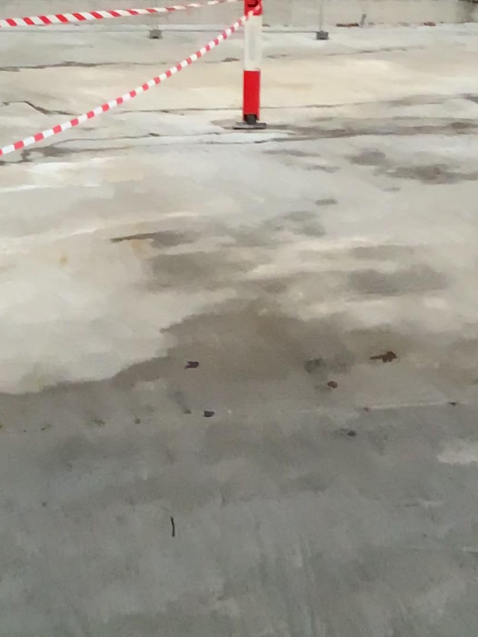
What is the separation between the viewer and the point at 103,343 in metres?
3.67

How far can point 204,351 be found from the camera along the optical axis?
357cm

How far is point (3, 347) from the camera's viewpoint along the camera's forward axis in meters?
3.65

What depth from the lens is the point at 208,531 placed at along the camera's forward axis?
247cm

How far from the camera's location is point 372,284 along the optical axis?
4238 millimetres

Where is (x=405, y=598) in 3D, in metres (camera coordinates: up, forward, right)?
(-0.68, 2.19, 0.40)

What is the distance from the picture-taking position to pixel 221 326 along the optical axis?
3.80 metres

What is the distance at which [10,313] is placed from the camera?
3.98m

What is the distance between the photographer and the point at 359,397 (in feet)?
10.4

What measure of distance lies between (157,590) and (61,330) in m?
1.75

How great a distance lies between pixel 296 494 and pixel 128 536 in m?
0.50

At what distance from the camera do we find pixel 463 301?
159 inches

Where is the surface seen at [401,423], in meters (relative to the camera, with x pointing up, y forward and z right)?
(-0.35, 3.00, 0.55)

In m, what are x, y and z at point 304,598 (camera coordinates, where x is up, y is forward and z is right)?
(-0.68, 2.20, 0.16)
